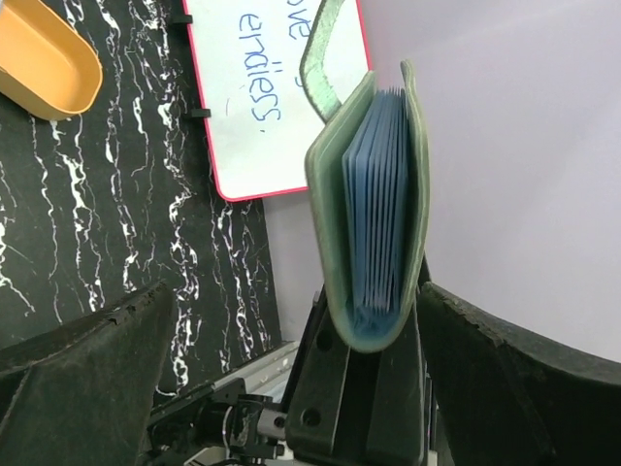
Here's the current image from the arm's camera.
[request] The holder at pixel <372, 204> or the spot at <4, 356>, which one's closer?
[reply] The spot at <4, 356>
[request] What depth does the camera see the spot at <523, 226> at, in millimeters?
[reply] 659 millimeters
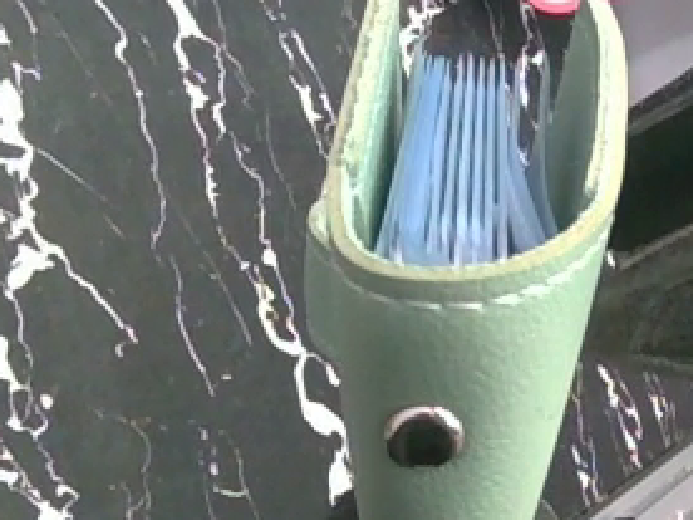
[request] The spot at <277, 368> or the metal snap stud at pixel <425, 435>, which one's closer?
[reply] The metal snap stud at pixel <425, 435>
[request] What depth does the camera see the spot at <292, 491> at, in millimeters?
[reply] 437 millimeters
